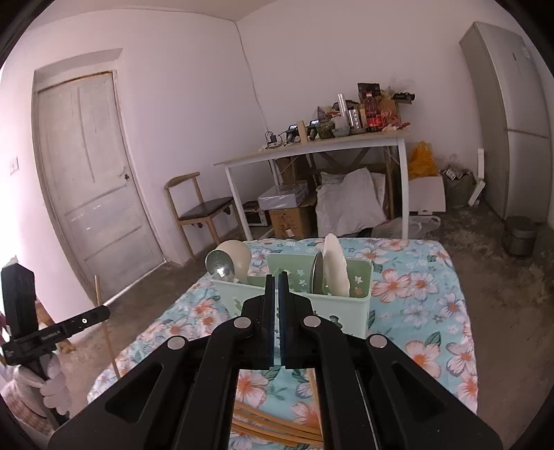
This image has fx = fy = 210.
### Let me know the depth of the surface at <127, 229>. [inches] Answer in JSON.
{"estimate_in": 60.4}

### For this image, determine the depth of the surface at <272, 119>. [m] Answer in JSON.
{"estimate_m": 2.412}

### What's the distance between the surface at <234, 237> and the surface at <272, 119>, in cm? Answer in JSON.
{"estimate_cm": 155.0}

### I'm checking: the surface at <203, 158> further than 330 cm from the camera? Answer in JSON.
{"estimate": false}

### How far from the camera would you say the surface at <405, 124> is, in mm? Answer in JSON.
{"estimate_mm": 1172}

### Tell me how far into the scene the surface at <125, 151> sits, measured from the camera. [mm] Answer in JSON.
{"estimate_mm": 1423}

